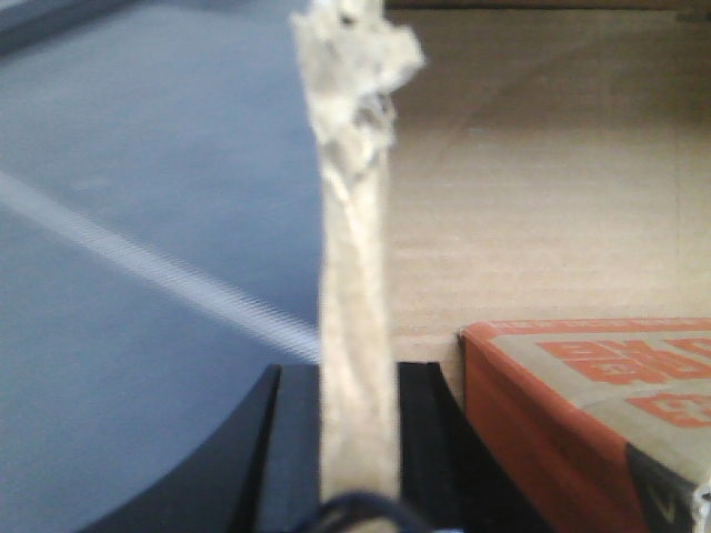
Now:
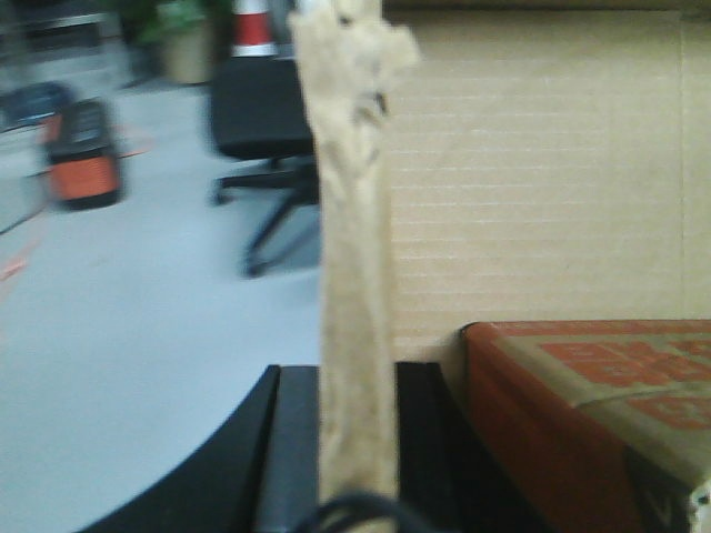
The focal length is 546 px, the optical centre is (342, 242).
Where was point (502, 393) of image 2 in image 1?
[502, 392]
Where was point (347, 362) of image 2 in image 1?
moved
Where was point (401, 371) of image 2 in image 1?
on the gripper
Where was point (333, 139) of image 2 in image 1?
moved
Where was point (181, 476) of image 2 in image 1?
on the gripper
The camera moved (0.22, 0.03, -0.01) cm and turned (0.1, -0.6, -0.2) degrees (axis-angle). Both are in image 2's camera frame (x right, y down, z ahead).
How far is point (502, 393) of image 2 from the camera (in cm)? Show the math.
Match in image 1: (502, 392)
Lens distortion: small
With the camera's turn undone = (502, 392) rotated by (-0.1, 0.6, 0.2) degrees = (508, 394)
Shift in x = 508 - 502 = 6 px, too small to triangulate
Estimated depth: about 20.6 cm
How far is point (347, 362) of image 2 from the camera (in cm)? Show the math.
Match in image 1: it moved, so can't triangulate
Estimated depth: about 7.7 cm
